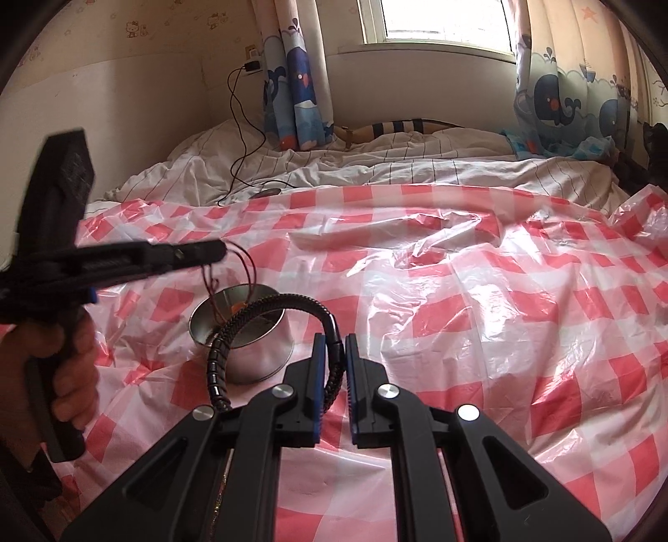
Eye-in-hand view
Question: Range to point <457, 335> in cm?
Answer: ~20.7 cm

Question: Point <503, 121> — depth in cm?
Answer: ~68.9 cm

Question: I'd like to know which is nearer the camera: point <373, 383> or point <520, 100>.
Answer: point <373, 383>

Question: Tell me the distance between point <542, 306> and point <457, 335>. (Unit: cm)
Answer: ~10.9 cm

Question: Which of point <140, 315> and point <455, 101> is at the front, depth-wise?
Answer: point <140, 315>

